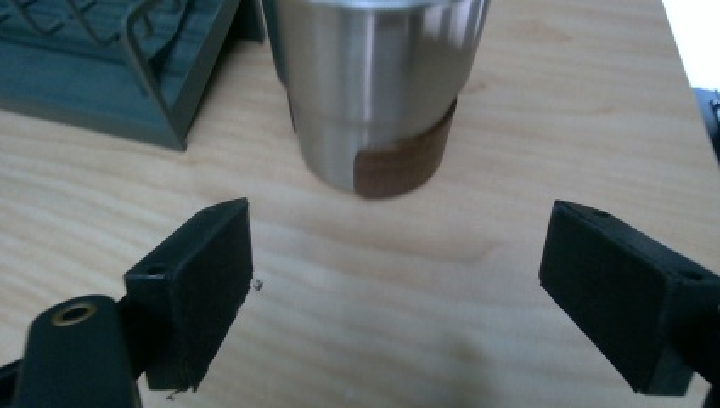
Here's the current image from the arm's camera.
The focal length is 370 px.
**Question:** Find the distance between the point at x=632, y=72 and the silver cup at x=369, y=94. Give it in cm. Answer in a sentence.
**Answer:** A straight line from the point at x=632, y=72 to the silver cup at x=369, y=94 would be 18.3cm long.

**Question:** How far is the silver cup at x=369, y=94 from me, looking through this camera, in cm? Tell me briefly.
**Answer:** The depth of the silver cup at x=369, y=94 is 11.0cm.

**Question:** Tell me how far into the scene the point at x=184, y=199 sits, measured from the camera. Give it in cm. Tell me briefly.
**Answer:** The scene depth at the point at x=184, y=199 is 15.6cm.

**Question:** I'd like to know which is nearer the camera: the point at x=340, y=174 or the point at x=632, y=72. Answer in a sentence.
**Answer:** Of the two, the point at x=340, y=174 and the point at x=632, y=72, the one nearest the camera is the point at x=340, y=174.

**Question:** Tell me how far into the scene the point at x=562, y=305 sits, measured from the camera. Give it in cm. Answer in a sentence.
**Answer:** The picture puts the point at x=562, y=305 at a depth of 8.4cm.

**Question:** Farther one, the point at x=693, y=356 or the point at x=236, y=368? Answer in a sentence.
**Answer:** Of the point at x=693, y=356 and the point at x=236, y=368, the camera is farther from the point at x=236, y=368.

